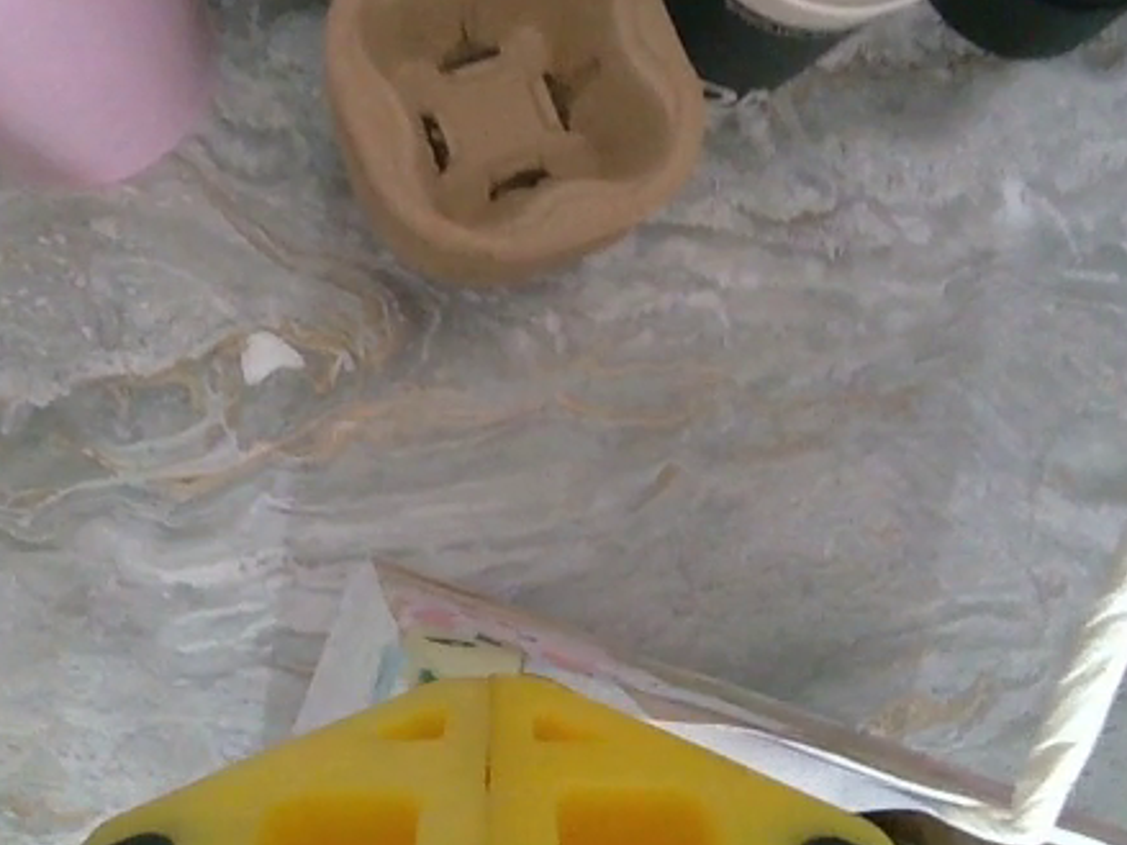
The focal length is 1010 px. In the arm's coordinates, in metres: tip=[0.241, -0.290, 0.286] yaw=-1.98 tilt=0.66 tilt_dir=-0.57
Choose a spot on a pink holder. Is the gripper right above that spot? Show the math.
Pink holder: at (39, 21)
Where the gripper would land: (390, 608)
Error right in the image ≈ -0.097 m
Error up in the image ≈ 0.152 m
Image right, in the arm's axes = (cos(yaw), sin(yaw)) = (cos(-1.98), sin(-1.98)) = (-0.398, -0.917)
Image up, in the arm's axes = (-sin(yaw), cos(yaw)) = (0.917, -0.398)
Move = error right × image right + error up × image up = -0.097 × (-0.398, -0.917) + 0.152 × (0.917, -0.398) = (0.178, 0.028) m
Goal = tip + move = (0.241, -0.290) + (0.178, 0.028) = (0.419, -0.262) m
Length of the move = √(0.178² + 0.028²) = 0.180 m
Lined up (within 0.02 m)? 0.180 ≥ 0.02, so no
